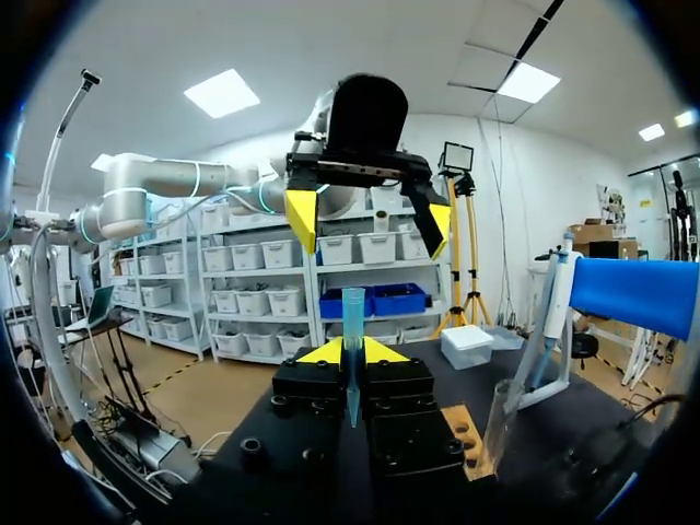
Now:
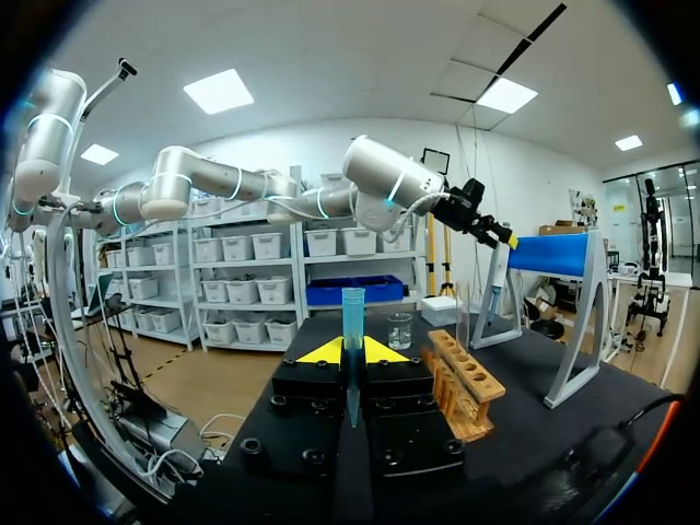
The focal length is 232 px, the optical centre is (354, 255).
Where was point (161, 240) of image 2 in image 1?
[172, 248]
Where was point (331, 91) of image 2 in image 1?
hidden
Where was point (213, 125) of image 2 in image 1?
[222, 128]
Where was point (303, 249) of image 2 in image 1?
[316, 258]
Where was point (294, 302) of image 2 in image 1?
[307, 314]
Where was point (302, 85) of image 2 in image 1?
[308, 82]
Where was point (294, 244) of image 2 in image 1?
[306, 252]
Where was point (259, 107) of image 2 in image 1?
[266, 107]
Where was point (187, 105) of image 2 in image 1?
[191, 110]
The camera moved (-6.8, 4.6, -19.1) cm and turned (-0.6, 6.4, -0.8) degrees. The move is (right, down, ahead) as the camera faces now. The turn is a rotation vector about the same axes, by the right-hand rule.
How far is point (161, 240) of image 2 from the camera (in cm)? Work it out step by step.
In image 1: (172, 248)
Lens distortion: too large to triangulate
Estimated depth ≈ 231.6 cm
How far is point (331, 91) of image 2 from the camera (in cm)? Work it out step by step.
In image 1: hidden, so can't triangulate
Estimated depth ≈ 193.5 cm
